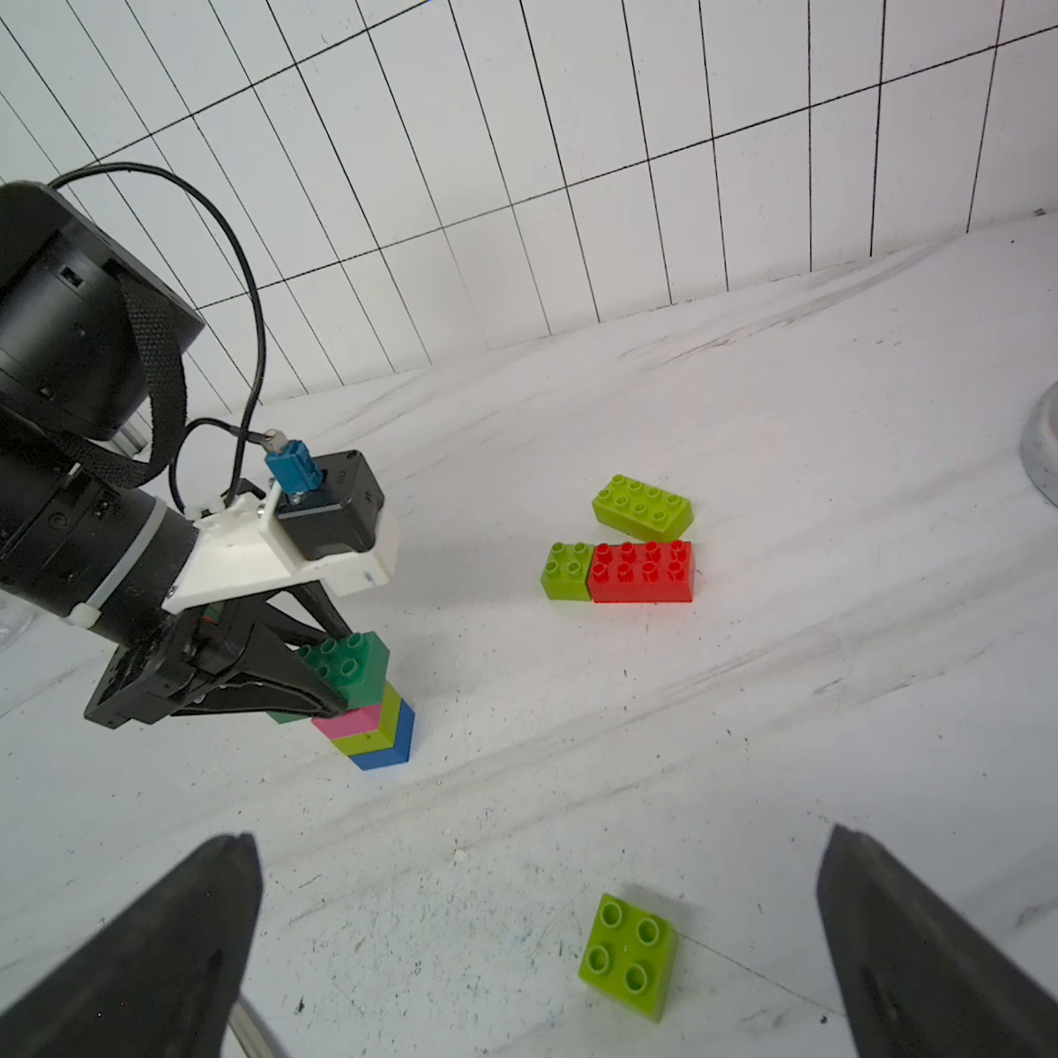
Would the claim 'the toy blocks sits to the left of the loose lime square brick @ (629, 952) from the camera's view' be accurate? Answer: yes
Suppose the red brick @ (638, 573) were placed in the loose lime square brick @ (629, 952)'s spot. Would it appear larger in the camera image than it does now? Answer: yes
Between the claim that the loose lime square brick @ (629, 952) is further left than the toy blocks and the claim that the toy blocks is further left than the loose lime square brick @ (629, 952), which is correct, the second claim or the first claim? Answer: the second claim
